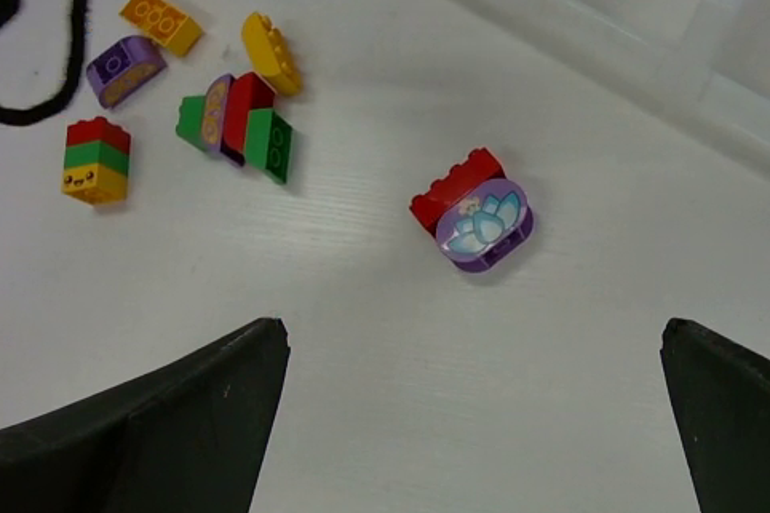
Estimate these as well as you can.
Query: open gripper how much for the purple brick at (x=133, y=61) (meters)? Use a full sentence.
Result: The estimated width of the purple brick at (x=133, y=61) is 0.040 m.
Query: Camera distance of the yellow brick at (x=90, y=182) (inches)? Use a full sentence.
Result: Relative to the camera, the yellow brick at (x=90, y=182) sits at a depth of 18.3 in.
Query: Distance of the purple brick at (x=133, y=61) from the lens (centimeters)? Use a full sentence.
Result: The distance between the lens and the purple brick at (x=133, y=61) is 50.2 cm.
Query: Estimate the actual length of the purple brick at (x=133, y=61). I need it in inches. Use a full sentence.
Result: Taking its longest dimension, the purple brick at (x=133, y=61) measures about 2.3 in.
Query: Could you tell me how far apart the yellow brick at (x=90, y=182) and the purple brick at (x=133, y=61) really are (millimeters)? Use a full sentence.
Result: The yellow brick at (x=90, y=182) and the purple brick at (x=133, y=61) sit about 108 mm from each other.
